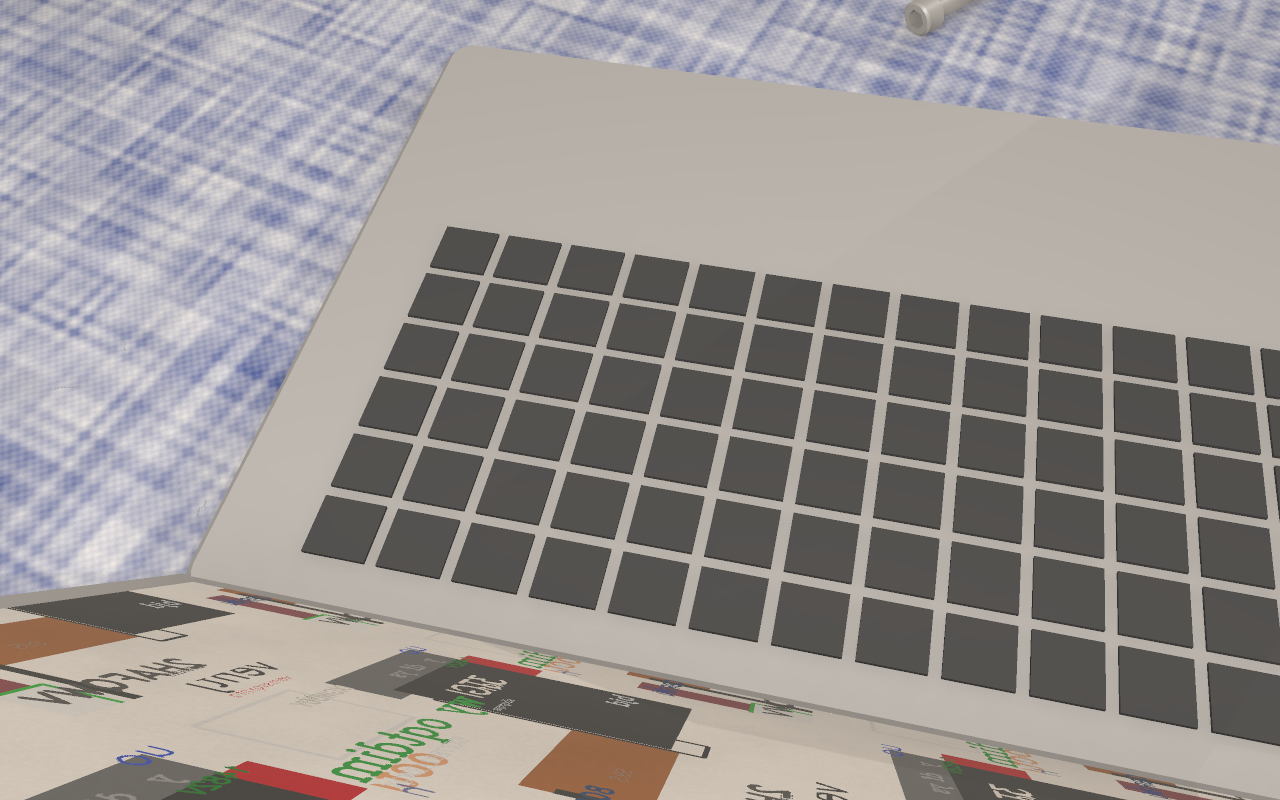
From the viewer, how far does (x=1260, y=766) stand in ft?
0.79

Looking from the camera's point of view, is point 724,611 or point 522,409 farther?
point 522,409

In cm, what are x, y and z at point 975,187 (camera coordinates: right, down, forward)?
(10.1, -6.4, 34.6)

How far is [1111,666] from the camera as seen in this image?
25.6 cm

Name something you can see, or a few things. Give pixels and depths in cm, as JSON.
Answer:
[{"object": "laptop", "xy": [727, 474], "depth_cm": 28.7}]

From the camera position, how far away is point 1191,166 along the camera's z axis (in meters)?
0.35

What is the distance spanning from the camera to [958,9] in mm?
418

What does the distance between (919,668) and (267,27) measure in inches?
12.78

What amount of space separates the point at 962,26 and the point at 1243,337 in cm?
16.2

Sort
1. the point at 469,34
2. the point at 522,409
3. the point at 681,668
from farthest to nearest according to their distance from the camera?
the point at 469,34
the point at 522,409
the point at 681,668

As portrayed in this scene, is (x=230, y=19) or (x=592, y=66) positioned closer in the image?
(x=592, y=66)

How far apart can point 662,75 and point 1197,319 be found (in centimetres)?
18.1

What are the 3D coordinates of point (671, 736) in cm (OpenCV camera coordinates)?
(0.5, 5.7, 19.4)

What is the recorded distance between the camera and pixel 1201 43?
1.322 ft

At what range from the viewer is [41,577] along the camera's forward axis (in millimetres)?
289

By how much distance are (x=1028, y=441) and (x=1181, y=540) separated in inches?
1.65

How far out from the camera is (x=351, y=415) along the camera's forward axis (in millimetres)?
302

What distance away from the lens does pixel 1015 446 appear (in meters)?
0.29
